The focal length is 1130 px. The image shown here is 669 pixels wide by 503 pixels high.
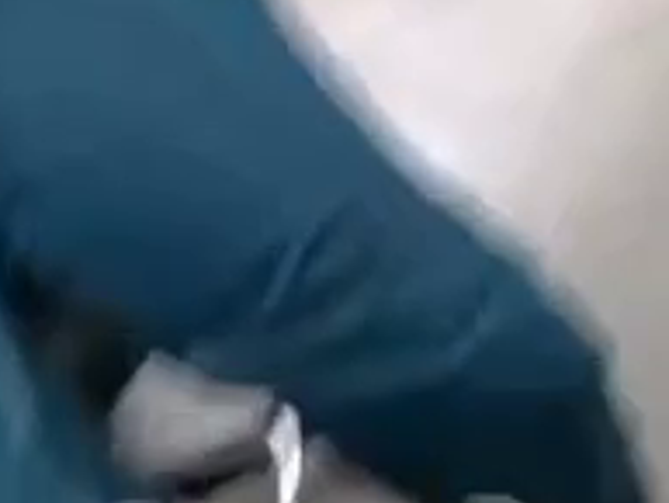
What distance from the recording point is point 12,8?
1.731 ft

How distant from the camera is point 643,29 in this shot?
1.280 m

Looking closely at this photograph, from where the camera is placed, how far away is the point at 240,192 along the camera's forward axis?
515 millimetres

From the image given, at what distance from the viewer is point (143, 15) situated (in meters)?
0.531

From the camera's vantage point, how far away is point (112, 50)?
0.522 m
